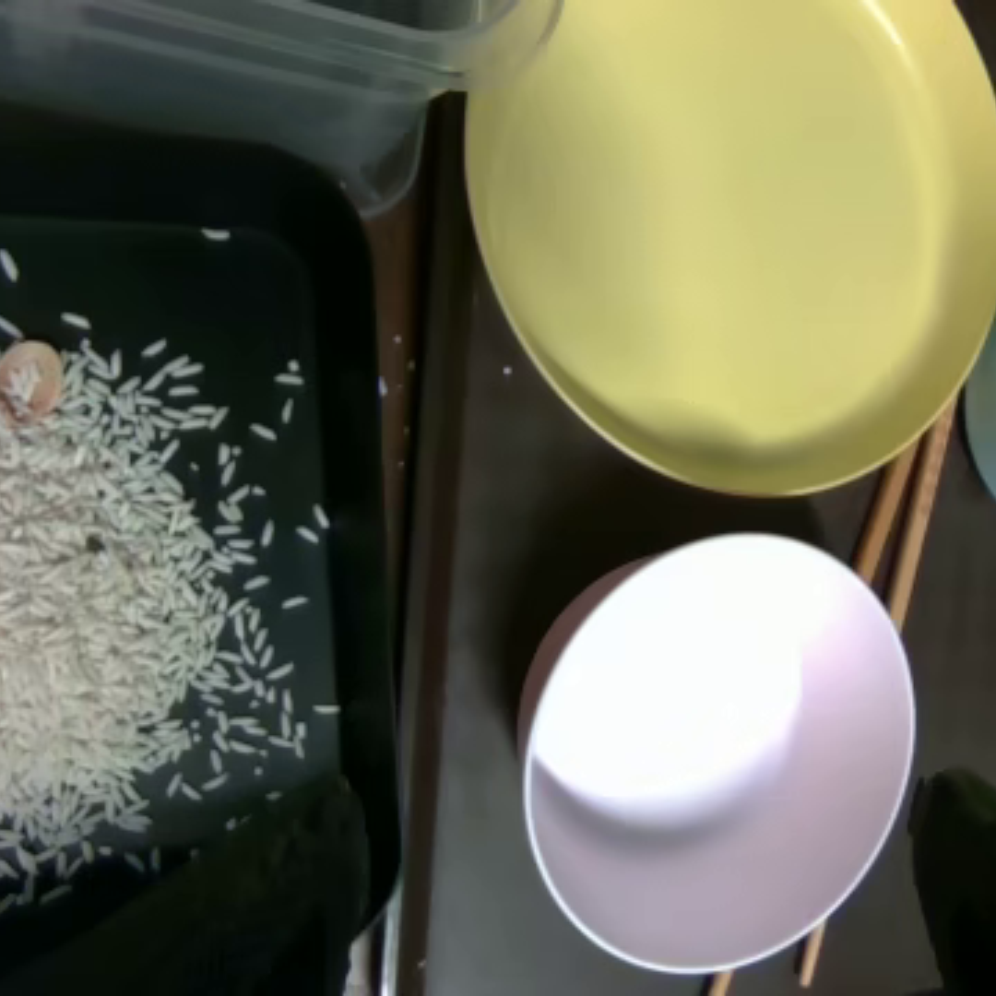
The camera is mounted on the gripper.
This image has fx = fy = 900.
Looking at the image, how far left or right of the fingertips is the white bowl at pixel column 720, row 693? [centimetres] Maybe 2.8 centimetres right.
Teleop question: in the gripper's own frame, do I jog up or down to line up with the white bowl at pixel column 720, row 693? Go down.
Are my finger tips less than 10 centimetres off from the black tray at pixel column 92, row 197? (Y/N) N.
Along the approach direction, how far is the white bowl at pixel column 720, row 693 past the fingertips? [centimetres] Approximately 15.9 centimetres.
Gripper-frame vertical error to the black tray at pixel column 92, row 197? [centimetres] You'd move 4.5 centimetres up.
